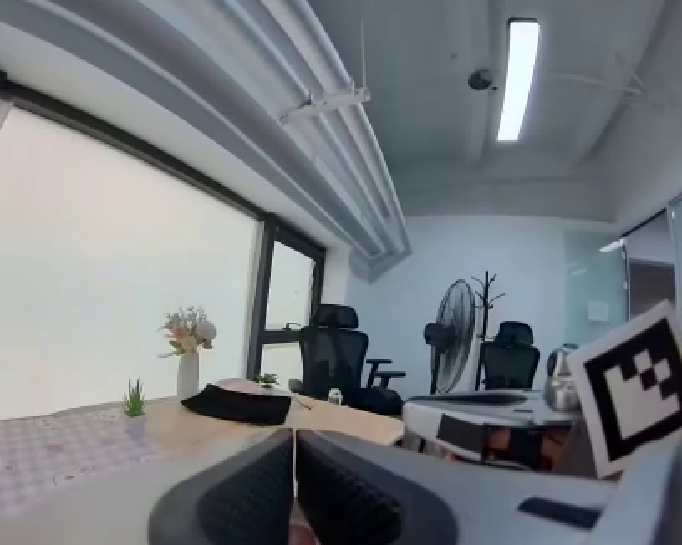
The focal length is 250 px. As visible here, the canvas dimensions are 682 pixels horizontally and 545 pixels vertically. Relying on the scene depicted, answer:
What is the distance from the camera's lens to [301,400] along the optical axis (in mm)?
918

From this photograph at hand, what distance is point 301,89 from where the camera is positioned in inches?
39.56

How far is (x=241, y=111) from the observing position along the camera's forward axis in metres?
1.079

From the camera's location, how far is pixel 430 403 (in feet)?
0.566

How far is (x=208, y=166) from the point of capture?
115.9 centimetres

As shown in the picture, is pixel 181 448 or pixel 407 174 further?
pixel 407 174

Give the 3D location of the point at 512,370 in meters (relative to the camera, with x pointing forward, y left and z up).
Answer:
(1.943, -1.514, -0.792)

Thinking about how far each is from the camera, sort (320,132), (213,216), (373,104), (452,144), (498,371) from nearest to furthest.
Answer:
(320,132) → (213,216) → (498,371) → (373,104) → (452,144)

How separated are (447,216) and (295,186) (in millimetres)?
2460

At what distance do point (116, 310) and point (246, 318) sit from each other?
90.6 centimetres

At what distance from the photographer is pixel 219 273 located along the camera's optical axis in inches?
56.38

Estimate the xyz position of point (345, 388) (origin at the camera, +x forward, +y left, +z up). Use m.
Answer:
(1.698, -0.048, -0.829)

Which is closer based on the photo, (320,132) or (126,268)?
(126,268)

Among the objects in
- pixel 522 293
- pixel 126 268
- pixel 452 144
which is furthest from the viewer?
pixel 452 144

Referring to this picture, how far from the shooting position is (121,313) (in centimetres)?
83.7

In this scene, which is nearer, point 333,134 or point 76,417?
point 76,417

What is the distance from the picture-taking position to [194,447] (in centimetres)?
44.1

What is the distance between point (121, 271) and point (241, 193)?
2.826 ft

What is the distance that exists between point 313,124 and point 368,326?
2.624 meters

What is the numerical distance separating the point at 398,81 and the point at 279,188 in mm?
1865

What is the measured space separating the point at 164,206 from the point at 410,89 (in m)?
2.548

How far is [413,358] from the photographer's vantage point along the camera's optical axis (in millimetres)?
3048

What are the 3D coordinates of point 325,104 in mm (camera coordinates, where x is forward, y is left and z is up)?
(1034, 47, 745)
